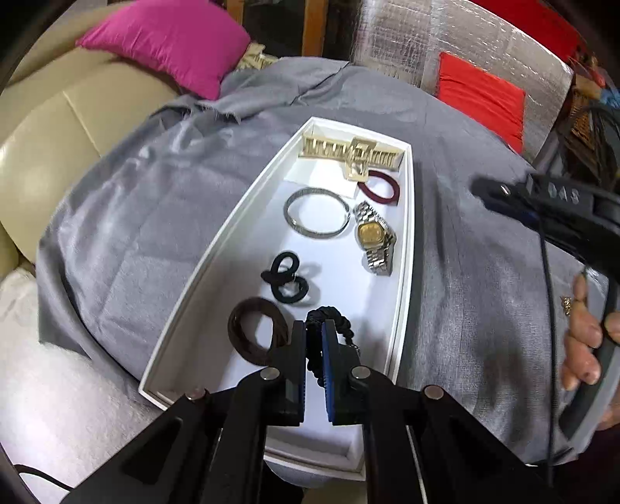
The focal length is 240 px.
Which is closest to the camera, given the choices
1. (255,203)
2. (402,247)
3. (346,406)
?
(346,406)

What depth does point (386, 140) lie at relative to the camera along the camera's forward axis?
263 millimetres

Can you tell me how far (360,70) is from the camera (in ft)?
1.608

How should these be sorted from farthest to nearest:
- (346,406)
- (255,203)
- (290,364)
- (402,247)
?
(255,203)
(402,247)
(290,364)
(346,406)

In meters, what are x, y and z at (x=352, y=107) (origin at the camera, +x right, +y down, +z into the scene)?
(0.103, -0.380, 0.475)

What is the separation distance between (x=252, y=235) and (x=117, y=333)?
0.168m

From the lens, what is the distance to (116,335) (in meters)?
0.167

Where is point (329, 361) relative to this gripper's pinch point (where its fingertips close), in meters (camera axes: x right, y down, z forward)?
(0.008, 0.002, -0.045)

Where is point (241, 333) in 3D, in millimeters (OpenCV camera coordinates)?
(-47, 46, 154)

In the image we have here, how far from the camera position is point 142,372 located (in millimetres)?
160

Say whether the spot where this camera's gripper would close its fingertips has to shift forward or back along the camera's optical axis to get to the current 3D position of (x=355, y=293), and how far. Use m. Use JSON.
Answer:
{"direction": "forward", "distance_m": 0.053}

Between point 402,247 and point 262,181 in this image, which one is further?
point 262,181

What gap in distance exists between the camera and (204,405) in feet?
0.202

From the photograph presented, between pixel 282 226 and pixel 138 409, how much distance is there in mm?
231

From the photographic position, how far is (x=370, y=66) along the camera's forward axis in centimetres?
75.0

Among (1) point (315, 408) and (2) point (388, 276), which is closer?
(1) point (315, 408)

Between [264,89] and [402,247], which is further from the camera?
[264,89]

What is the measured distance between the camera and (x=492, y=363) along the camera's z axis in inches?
6.00

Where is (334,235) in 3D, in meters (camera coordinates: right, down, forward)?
(0.022, -0.027, 0.210)

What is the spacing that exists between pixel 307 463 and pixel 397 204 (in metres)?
0.248

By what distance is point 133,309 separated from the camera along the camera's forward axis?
176 mm

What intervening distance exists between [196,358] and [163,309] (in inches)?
2.50

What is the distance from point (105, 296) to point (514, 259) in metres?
0.481

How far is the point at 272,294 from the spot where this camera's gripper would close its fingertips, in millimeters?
55

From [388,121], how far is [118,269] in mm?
546

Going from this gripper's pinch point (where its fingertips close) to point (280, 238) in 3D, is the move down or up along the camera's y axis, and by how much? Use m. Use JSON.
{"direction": "up", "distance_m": 0.059}

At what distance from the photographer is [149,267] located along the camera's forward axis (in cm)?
19.4
